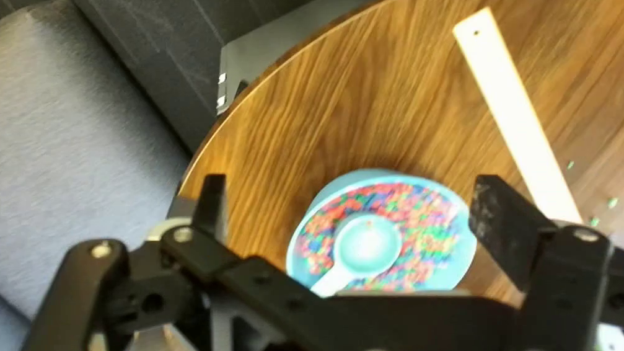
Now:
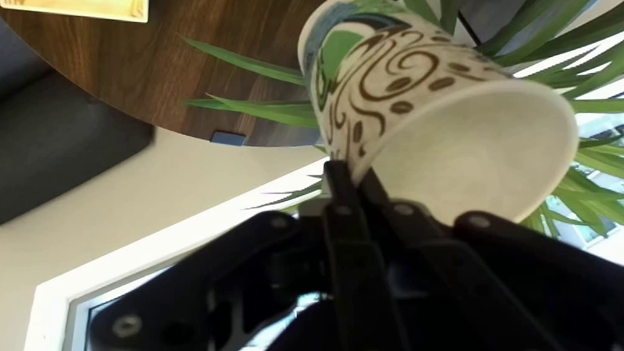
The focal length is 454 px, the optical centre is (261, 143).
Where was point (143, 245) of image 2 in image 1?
out of view
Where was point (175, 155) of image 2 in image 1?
out of view
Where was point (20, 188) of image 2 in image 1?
out of view
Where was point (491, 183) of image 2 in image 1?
out of view
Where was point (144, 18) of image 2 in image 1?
out of view
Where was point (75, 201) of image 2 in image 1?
out of view
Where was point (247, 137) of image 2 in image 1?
out of view
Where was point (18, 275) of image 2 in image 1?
out of view
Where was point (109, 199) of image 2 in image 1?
out of view
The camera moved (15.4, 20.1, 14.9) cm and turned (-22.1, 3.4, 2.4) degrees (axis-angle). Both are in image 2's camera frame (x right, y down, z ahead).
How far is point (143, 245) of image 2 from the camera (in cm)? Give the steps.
Match in image 1: out of view, so can't triangulate
Depth by eye ≈ 129.9 cm
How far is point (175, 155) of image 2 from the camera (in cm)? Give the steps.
Match in image 1: out of view, so can't triangulate
Depth by eye ≈ 141.3 cm
